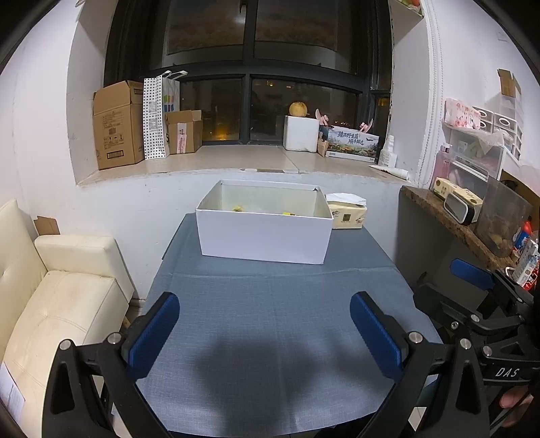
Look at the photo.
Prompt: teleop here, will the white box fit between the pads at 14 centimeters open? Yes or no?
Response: No

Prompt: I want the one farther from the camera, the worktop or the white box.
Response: white box

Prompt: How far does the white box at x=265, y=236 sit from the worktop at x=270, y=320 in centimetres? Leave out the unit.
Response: 17.3

